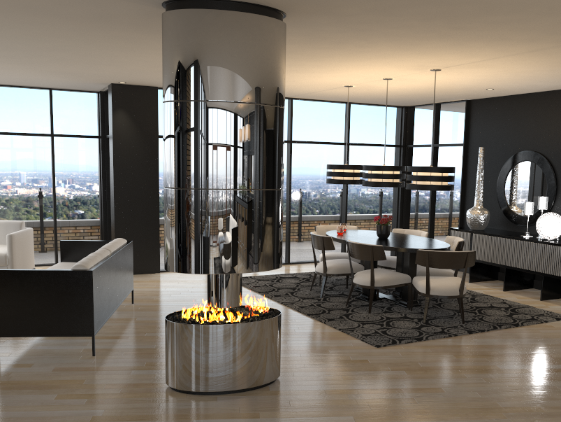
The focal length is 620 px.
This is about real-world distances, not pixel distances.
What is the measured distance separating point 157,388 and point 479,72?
4920mm

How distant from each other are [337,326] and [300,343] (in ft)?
2.23

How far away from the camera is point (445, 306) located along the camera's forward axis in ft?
23.8

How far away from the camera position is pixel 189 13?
420cm

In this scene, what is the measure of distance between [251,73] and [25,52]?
3.31 m

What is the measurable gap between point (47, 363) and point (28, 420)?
1177 mm

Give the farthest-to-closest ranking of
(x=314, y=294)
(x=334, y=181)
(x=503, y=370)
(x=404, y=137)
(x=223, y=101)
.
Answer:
(x=404, y=137) > (x=334, y=181) > (x=314, y=294) > (x=503, y=370) > (x=223, y=101)

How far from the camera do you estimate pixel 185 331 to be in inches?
172

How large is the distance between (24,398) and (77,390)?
0.35 m

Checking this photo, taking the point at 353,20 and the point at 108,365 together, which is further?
the point at 108,365

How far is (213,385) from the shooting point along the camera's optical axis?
4.39m

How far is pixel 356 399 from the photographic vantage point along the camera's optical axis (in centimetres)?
435

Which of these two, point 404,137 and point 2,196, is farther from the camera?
point 404,137

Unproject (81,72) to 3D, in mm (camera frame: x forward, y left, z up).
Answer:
(7865, 2459, 1702)

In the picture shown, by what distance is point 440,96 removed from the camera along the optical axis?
9.40m

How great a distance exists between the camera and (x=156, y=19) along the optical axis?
486 centimetres

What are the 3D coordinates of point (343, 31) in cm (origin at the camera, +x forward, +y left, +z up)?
(506, -51, 144)

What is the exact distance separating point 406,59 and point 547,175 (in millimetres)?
3319

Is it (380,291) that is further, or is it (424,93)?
(424,93)

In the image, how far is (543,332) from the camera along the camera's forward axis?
622 cm

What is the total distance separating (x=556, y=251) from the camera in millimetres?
7544

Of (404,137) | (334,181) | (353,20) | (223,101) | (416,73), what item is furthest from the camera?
(404,137)

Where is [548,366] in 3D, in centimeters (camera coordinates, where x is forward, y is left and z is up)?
(514, -230, -133)
